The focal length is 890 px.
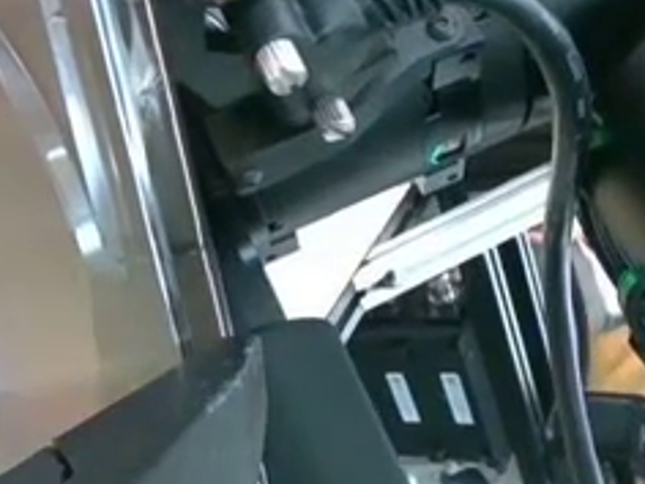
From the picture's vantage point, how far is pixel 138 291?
13.8cm

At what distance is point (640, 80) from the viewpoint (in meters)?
0.15

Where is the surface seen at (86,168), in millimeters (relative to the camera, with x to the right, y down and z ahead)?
(-34, -11, 133)

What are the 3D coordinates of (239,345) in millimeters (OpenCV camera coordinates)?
(-9, 12, 104)

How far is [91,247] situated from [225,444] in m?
0.06

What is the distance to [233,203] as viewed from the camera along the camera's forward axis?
0.475 ft

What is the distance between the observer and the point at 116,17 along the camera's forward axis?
0.12 m

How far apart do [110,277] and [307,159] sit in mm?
35

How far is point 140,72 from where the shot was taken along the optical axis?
128 mm

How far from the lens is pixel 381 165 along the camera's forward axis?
0.15 meters

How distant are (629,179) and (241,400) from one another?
0.297ft

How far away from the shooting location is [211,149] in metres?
0.14

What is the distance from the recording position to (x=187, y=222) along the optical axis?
133 millimetres

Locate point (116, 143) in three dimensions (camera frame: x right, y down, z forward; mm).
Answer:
(-30, -14, 130)

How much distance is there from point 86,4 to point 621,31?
0.09 meters

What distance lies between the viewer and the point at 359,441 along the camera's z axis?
0.420ft

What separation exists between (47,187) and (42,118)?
0.01 metres
